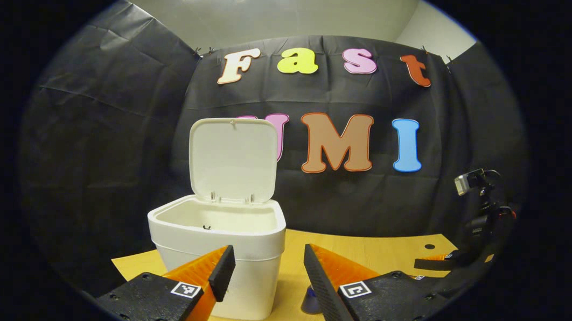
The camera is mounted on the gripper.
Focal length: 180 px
Pick the farther one: the spot at pixel (273, 240) or the spot at pixel (319, 111). Reply in plain English. -> That would be the spot at pixel (319, 111).
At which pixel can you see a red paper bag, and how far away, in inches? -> The camera can't see the red paper bag from here.
How far is the spot at pixel (220, 41) from where the picture was taken (inches)? Reply in plain English. -> Depth: 39.4 in.
At which pixel can you see the bin, and how far away, in inches? -> (246, 245), 6.8 in
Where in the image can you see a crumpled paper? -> This photo doesn't show any crumpled paper.
